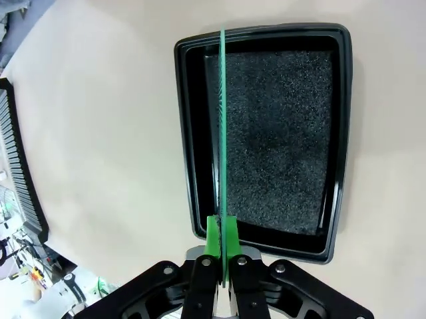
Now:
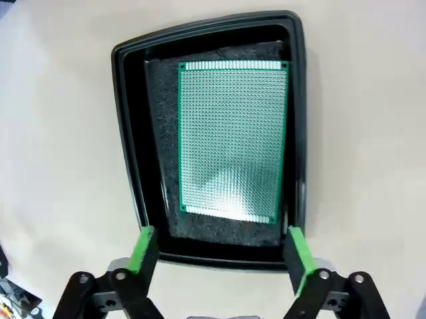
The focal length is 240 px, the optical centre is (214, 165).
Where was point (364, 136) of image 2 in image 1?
[400, 143]
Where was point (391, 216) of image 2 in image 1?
[417, 221]
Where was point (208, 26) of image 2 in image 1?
[265, 32]
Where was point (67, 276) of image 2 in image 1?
[110, 246]
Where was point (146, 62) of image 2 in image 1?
[206, 57]
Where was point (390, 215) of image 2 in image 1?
[416, 219]
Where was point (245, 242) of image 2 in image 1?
[285, 228]
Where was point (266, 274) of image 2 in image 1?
[298, 260]
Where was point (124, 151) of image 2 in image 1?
[182, 136]
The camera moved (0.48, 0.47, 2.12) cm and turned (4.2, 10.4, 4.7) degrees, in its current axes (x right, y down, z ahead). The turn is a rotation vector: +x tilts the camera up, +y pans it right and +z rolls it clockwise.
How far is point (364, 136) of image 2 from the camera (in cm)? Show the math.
Same point in image 1: (400, 143)
Lens distortion: too large to triangulate
Depth by eye: about 15.7 cm
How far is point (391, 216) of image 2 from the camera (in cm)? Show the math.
Same point in image 1: (417, 221)
Lens distortion: too large to triangulate
Depth by eye: about 16.5 cm
